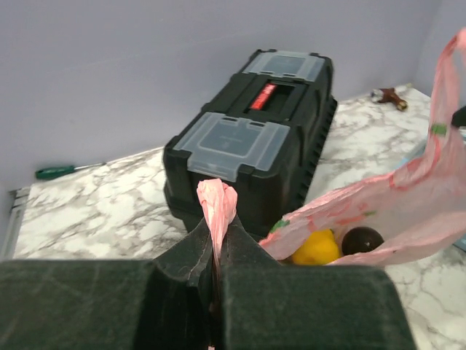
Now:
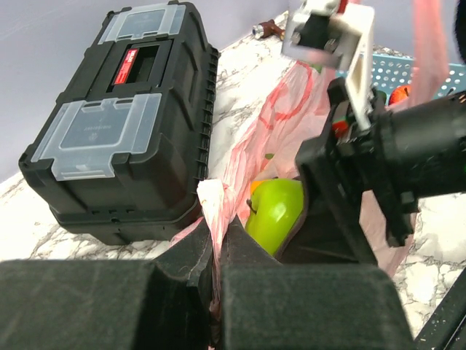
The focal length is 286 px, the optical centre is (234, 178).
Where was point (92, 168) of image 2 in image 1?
[219, 170]
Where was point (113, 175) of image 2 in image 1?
[234, 180]
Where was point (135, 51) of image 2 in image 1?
[273, 86]
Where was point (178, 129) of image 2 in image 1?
[293, 161]
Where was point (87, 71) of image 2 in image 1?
[231, 91]
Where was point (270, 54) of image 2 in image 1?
[382, 118]
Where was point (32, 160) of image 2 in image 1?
[174, 148]
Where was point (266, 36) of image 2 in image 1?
[383, 101]
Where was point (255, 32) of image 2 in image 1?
[373, 95]
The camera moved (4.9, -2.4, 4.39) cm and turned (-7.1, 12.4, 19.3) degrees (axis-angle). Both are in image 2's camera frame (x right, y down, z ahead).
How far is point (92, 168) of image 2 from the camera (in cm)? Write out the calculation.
Same point in image 1: (219, 170)
Lens distortion: small
Without the rotation = (219, 170) rotated by (7.1, -12.4, -19.3) degrees = (148, 150)
Disparity in x = 148 - 92 = 56 px
Pixels from centre = 148 - 234 = -86 px
Depth = (focal length · move right - pixels from centre · move ahead) / disparity = (286 · 4.9 - (-86) · 4.39) / 56 = (1401.4 - (-377.54)) / 56 = 1778.94 / 56 = 31.8 cm
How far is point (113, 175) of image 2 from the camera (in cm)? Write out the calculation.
Same point in image 1: (234, 180)
Lens distortion: small
Without the rotation = (234, 180) rotated by (7.1, -12.4, -19.3) degrees = (167, 155)
Disparity in x = 167 - 113 = 54 px
Pixels from centre = 167 - 234 = -67 px
Depth = (focal length · move right - pixels from centre · move ahead) / disparity = (286 · 4.9 - (-67) · 4.39) / 54 = (1401.4 - (-294.13)) / 54 = 1695.53 / 54 = 31.4 cm
